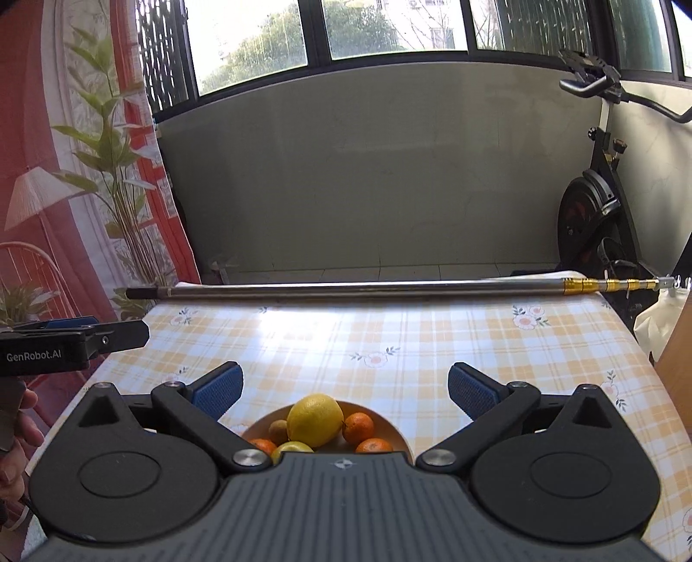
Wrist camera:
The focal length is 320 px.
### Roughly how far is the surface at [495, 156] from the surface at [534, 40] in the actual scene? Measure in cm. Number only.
70.8

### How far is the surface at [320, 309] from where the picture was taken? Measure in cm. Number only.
55.7

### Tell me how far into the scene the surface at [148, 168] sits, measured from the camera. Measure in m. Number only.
0.888

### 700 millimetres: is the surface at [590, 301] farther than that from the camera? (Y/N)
N.

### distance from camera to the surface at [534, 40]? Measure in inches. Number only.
39.9

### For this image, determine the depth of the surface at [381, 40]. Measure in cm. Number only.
118.6

